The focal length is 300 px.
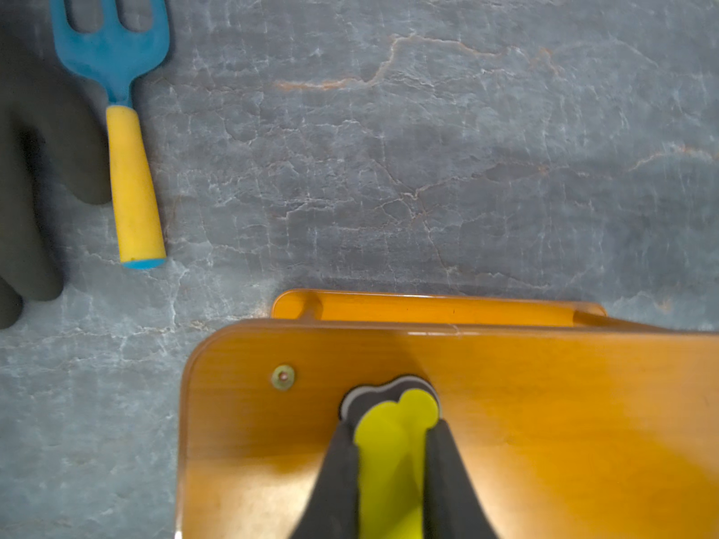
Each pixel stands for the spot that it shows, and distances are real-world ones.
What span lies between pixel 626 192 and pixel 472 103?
0.171 meters

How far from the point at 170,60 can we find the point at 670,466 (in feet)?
1.197

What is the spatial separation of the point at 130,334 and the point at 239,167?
13.8 centimetres

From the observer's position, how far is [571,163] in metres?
0.263

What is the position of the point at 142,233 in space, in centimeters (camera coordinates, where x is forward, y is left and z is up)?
(21.1, 14.2, 2.3)

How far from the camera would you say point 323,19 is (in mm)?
242

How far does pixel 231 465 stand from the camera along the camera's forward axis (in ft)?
0.328

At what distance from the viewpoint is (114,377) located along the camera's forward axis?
232mm

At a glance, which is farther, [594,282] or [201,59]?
[594,282]

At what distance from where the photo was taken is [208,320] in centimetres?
23.7

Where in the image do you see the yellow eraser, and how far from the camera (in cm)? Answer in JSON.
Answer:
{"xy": [391, 466], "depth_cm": 8.0}

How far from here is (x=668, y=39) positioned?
273 mm

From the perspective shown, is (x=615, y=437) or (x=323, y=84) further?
(x=323, y=84)

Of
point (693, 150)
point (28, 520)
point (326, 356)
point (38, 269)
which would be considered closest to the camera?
point (326, 356)

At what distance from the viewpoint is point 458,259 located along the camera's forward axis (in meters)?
0.254

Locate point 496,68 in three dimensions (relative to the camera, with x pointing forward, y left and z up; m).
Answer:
(0.256, -0.121, 0.166)

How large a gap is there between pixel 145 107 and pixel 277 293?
0.158 metres

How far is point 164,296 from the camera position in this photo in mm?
234
